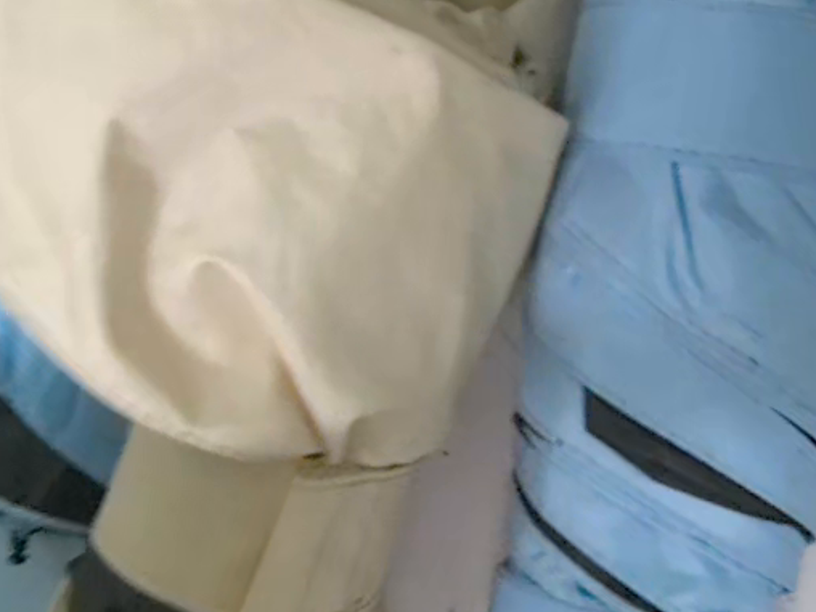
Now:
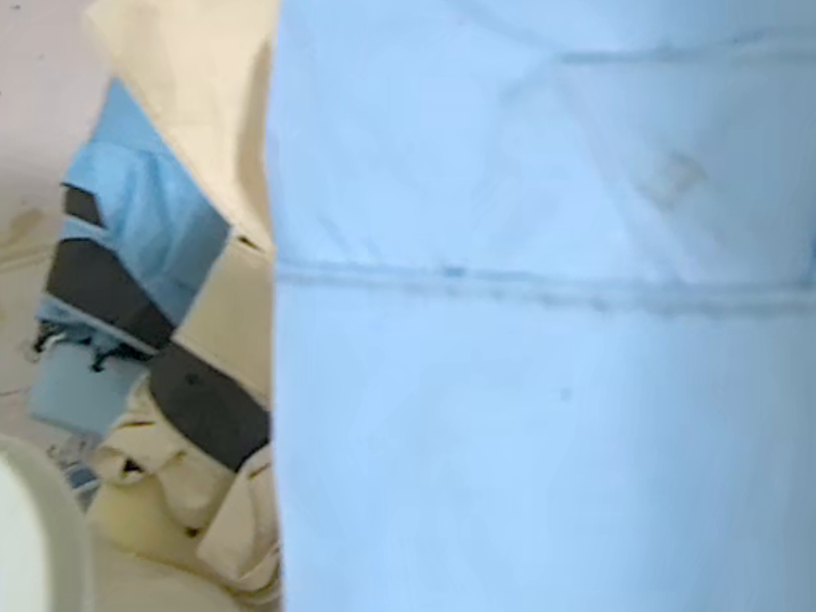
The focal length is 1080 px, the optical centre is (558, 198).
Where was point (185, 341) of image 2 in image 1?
[104, 550]
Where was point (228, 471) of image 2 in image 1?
out of view
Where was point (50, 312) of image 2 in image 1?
out of view
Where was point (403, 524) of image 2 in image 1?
out of view
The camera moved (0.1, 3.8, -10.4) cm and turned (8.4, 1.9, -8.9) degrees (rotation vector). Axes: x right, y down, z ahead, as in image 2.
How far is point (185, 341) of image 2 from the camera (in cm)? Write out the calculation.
Match in image 1: (104, 550)
Lens distortion: small, but non-square pixels can throw off triangulation
Estimated depth ~ 28.8 cm
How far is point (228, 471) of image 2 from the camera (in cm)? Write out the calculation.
Match in image 1: out of view, so can't triangulate
Estimated depth ~ 27.8 cm
